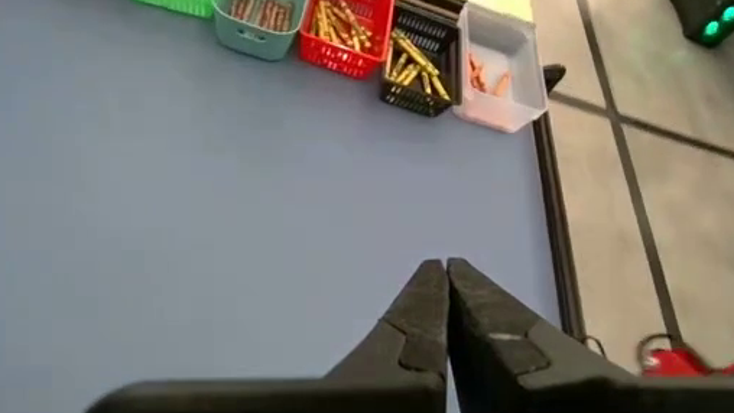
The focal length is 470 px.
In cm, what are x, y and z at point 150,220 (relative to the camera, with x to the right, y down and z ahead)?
(-21.0, 1.4, 47.2)

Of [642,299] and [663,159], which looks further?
[663,159]

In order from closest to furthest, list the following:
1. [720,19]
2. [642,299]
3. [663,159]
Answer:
[642,299] → [663,159] → [720,19]

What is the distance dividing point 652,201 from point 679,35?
1.529 m

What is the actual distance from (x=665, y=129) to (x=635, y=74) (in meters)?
0.363

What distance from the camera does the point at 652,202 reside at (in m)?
2.014

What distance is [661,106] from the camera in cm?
240.1

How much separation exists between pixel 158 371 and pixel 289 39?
1.294 feet

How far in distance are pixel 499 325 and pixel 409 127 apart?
1.922 feet

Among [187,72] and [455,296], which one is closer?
[455,296]

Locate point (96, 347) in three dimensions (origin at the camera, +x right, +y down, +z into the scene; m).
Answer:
(-0.227, 0.119, 0.408)

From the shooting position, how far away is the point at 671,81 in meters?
2.553

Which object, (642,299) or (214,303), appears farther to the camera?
(642,299)

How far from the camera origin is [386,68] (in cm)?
60.9

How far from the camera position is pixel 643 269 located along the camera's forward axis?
180.9 cm

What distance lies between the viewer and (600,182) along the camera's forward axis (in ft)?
6.450

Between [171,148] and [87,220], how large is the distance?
0.110 meters

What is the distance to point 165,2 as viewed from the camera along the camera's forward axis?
58.3 cm

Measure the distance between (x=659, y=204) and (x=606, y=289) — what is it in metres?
0.618

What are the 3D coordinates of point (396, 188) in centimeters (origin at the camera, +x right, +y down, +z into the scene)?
(3.8, -2.2, 58.7)

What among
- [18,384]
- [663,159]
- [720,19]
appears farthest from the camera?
[720,19]

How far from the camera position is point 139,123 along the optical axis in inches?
20.36

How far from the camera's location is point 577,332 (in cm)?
56.2
